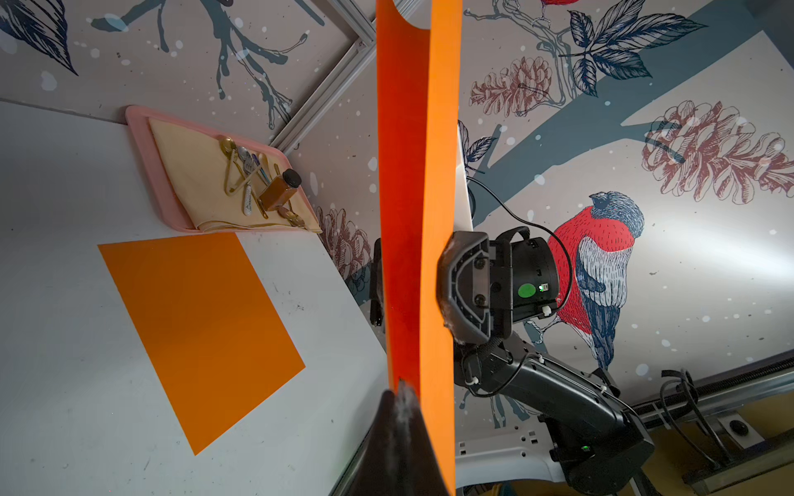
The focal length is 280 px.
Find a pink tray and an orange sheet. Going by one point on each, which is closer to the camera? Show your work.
Pink tray: pixel (139, 114), depth: about 52.5 cm
Orange sheet: pixel (219, 346), depth: about 43.5 cm
Comparison: 43.5 < 52.5
Closer to the camera: orange sheet
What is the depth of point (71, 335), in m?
0.32
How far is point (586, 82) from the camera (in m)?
0.57
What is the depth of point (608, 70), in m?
0.55
